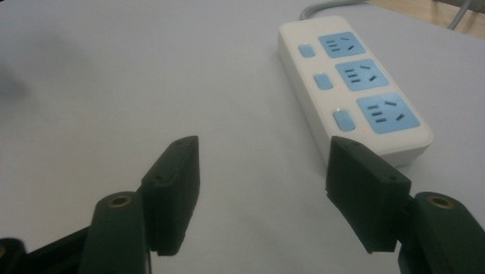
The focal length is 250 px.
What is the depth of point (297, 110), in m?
0.226
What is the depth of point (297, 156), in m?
0.198
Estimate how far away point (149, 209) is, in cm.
6.9
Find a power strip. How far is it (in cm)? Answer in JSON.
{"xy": [357, 107], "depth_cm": 18.5}
